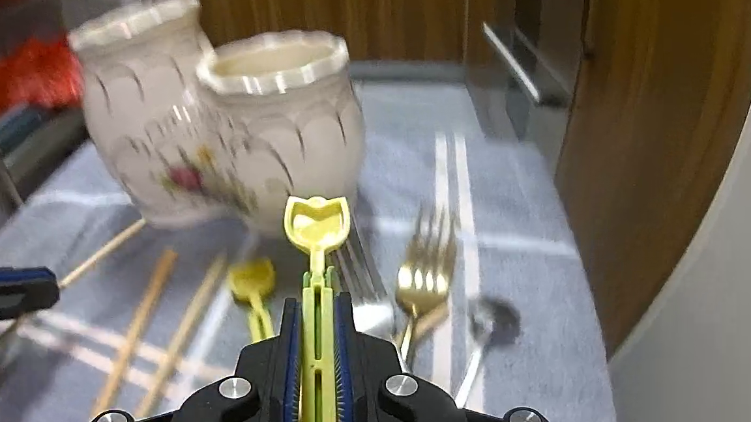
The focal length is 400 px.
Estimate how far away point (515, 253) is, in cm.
20.8
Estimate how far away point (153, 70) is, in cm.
18.9
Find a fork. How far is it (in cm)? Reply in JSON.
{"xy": [425, 273], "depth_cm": 20.0}
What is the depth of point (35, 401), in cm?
15.5
